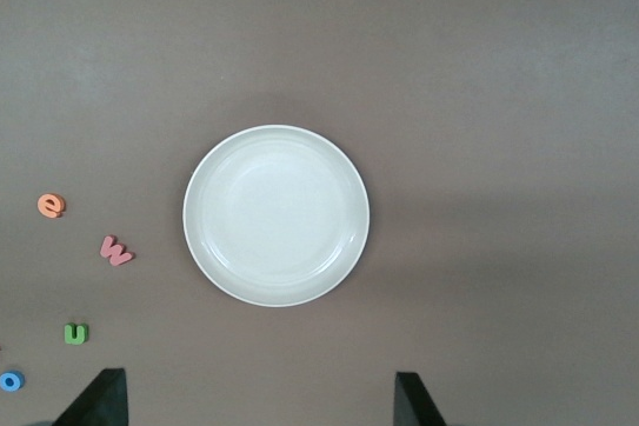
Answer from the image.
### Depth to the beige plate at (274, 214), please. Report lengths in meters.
0.505 m.

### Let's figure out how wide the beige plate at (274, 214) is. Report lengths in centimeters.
20.0 cm.

